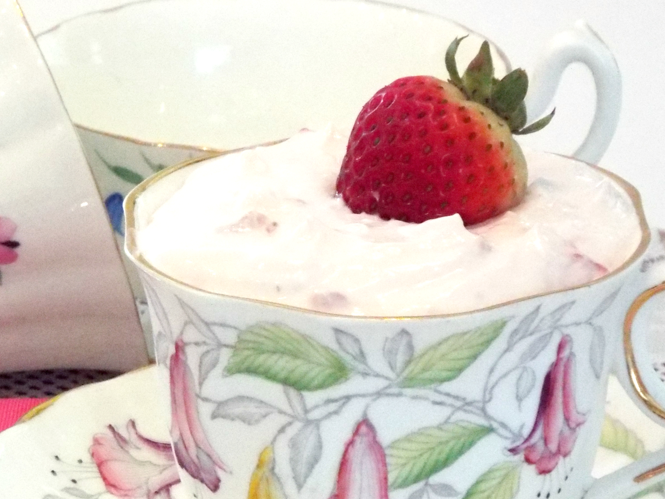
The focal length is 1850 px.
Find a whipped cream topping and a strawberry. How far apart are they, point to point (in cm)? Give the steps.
Whipped cream topping: at (377, 256), depth ≈ 28.8 cm
Strawberry: at (441, 146), depth ≈ 30.1 cm
Gap across the image ≈ 2.2 cm
Depth gap = 30.1 - 28.8 = 1.3 cm
Straight-line distance = √(gap across the image² + depth gap²) = √(2.2² + 1.3²) = 2.6 cm
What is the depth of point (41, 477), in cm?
35.4
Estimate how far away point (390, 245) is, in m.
0.289
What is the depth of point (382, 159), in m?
0.305
